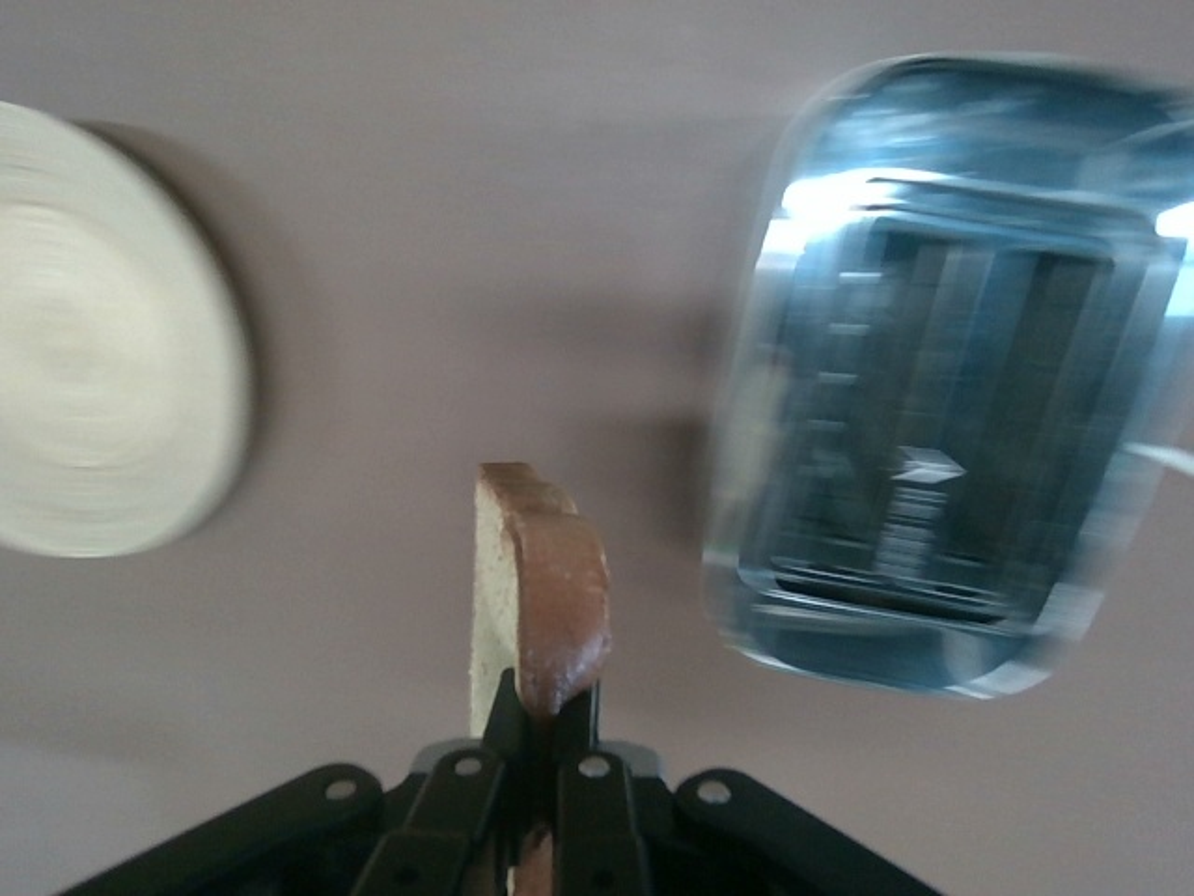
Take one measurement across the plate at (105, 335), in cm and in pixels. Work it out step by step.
Physical size ≈ 27.5 cm
Opposite edges: (127, 157), (127, 553)
Size in pixels = 553 - 157 = 396 px
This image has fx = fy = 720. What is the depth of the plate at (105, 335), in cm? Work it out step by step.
Distance from the camera = focal length * physical size / size in pixels = 720 * 27.5 / 396 = 50.0 cm
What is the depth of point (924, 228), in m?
0.258
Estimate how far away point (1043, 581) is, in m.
0.299
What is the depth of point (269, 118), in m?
0.447
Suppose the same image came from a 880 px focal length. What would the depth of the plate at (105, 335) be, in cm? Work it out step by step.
Distance from the camera = focal length * physical size / size in pixels = 880 * 27.5 / 396 = 61.1 cm
